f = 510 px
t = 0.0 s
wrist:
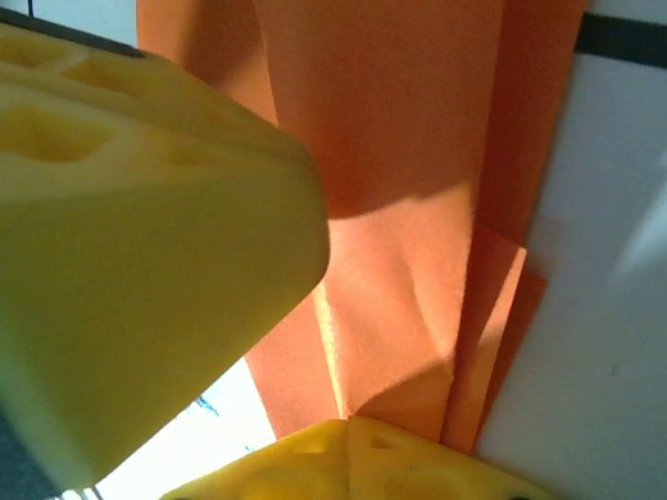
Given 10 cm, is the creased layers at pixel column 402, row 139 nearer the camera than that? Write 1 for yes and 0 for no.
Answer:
1
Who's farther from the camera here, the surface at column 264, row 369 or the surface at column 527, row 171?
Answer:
The surface at column 264, row 369 is deeper.
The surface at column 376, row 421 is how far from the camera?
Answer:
Around 8.5 cm.
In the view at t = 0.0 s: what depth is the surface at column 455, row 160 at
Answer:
It's about 6.7 cm away.
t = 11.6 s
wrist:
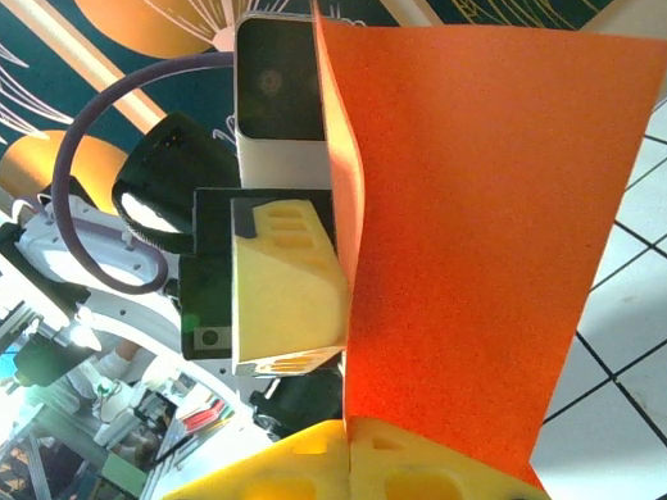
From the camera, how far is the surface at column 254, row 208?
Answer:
16.0 cm.
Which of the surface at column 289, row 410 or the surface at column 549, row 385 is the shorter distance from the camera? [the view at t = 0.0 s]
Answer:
The surface at column 549, row 385, by the look of it.
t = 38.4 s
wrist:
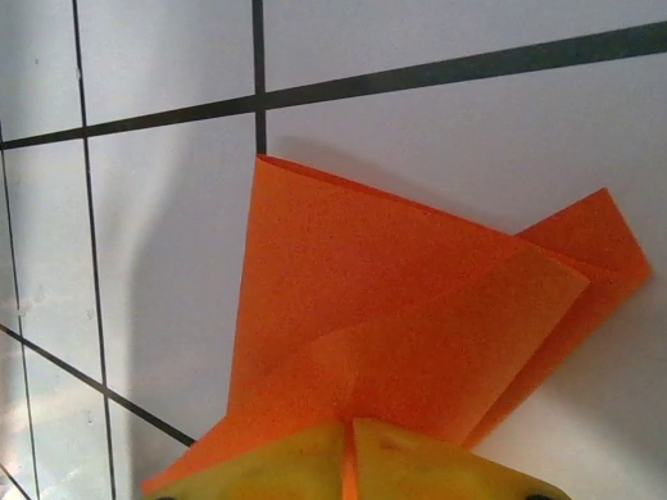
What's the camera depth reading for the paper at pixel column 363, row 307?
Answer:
The depth is 10.0 cm.
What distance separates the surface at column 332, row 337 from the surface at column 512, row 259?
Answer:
About 3.8 cm apart.
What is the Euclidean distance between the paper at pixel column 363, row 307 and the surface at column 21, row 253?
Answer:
22.1 cm
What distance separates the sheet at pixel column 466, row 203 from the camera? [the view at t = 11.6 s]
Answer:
Maybe 10.0 cm.
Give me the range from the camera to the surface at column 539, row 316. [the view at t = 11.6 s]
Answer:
Maybe 11.1 cm.
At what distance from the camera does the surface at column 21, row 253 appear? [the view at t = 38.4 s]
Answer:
It's 25.1 cm away.
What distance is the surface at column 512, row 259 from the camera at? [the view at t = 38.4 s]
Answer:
The depth is 7.9 cm.
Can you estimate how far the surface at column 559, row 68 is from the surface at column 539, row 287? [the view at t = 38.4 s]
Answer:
~3.3 cm
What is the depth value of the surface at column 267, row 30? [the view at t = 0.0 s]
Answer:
Estimated at 8.4 cm.
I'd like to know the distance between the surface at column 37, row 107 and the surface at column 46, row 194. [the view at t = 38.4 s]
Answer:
Around 3.7 cm, point to point.
